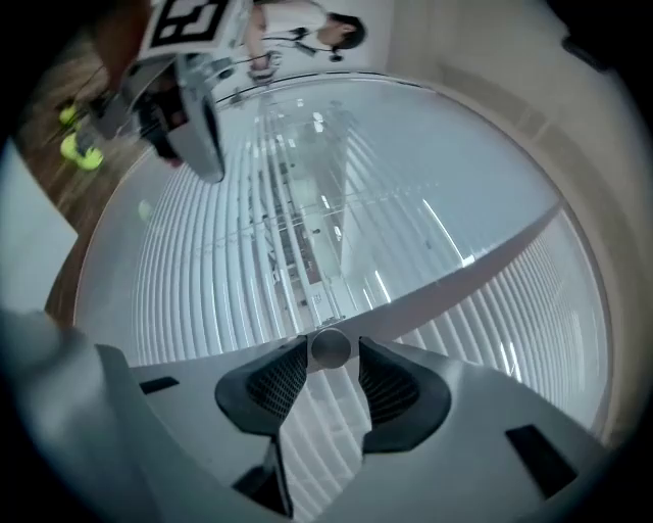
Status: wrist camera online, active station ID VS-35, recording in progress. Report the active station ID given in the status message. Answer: The active station ID is VS-35.
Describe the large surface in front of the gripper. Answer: It is a shiny, pale round surface that reflects the lights above.
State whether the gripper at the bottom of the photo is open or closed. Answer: Open
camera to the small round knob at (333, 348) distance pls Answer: ~10.8cm
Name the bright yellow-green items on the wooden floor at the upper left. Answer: Shoes
